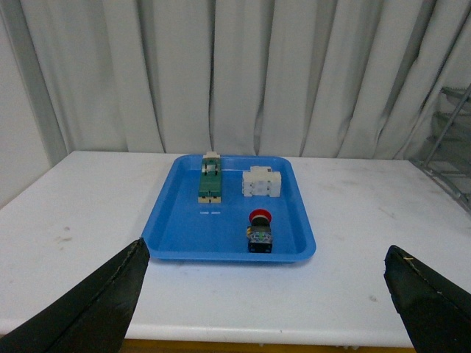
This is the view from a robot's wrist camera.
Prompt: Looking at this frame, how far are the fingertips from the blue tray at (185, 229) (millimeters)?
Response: 419 millimeters.

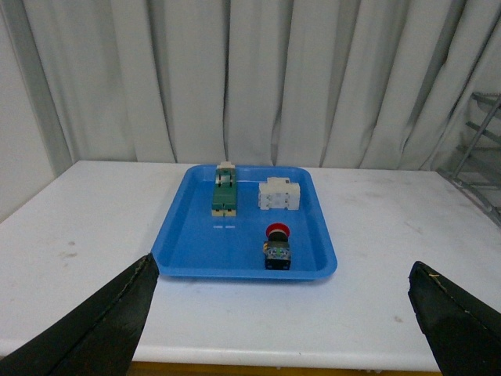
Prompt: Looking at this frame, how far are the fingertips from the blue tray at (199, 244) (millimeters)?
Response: 417 millimeters.

